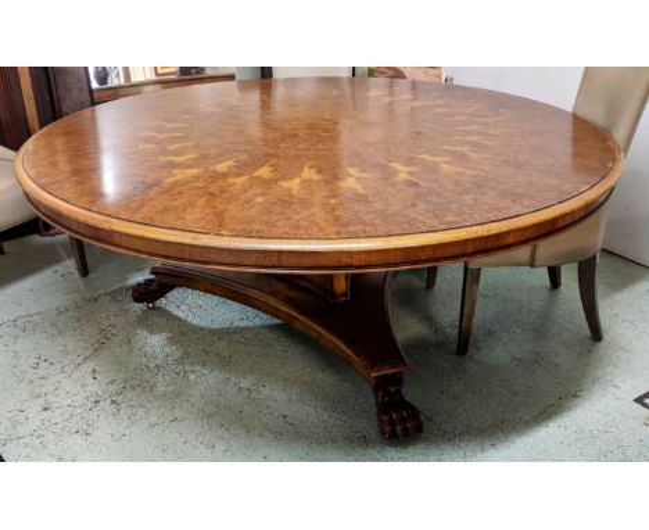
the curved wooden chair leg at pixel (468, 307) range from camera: 9 feet.
